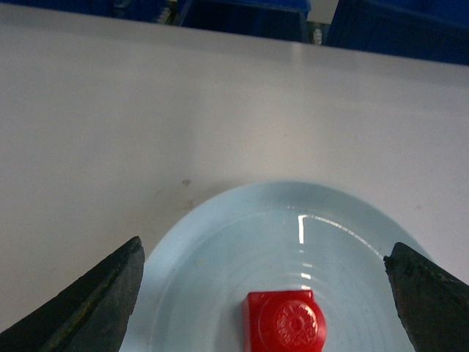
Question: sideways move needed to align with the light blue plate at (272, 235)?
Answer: Right 1.1 centimetres.

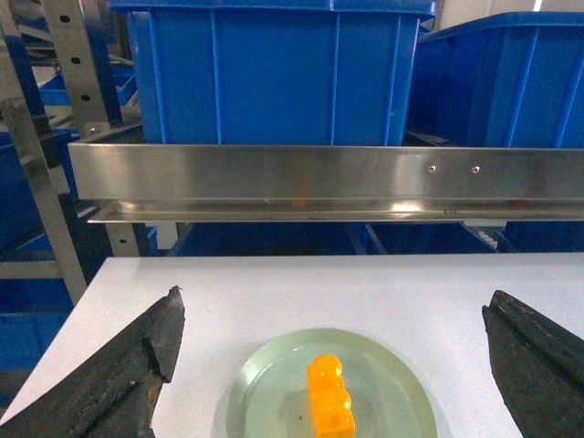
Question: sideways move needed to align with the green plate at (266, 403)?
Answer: Left 3.8 centimetres.

